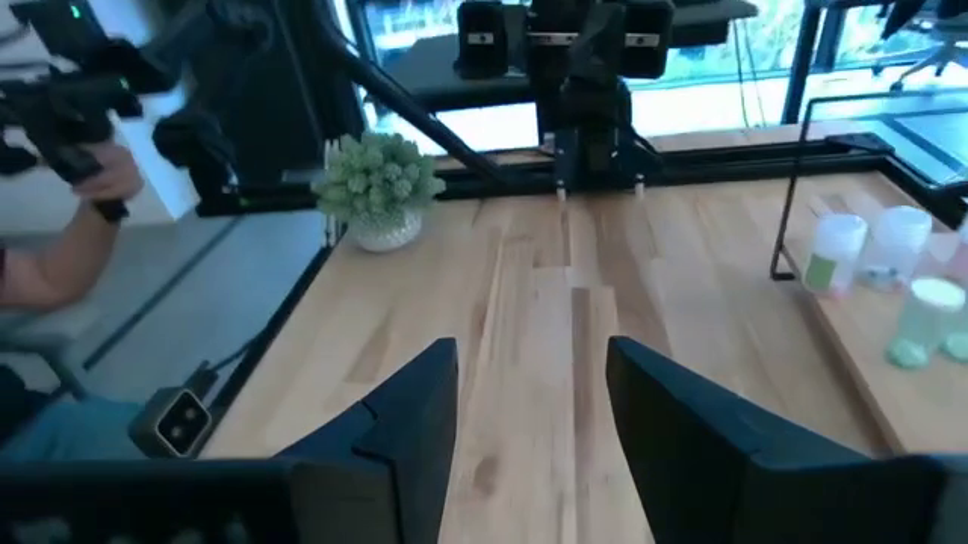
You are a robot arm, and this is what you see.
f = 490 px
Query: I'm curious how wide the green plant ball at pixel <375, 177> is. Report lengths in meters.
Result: around 0.120 m
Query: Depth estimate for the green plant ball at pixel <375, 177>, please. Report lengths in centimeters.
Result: around 56.0 cm
